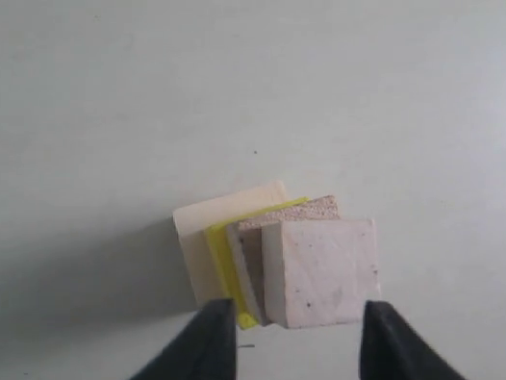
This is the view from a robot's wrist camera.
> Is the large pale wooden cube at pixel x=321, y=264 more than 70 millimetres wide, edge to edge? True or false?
false
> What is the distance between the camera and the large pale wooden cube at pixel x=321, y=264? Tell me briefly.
Measured from the camera, the large pale wooden cube at pixel x=321, y=264 is 179 millimetres away.
